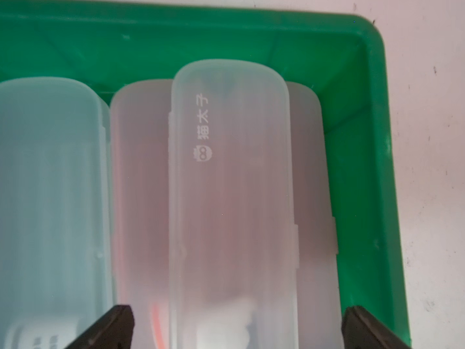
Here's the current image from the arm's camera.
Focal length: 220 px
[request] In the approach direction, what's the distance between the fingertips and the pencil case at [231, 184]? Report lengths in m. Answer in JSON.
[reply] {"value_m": 0.064}
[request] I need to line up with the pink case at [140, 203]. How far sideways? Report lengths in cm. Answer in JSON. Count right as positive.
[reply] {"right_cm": -7.1}
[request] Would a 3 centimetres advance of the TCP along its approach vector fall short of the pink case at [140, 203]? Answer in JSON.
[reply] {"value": true}
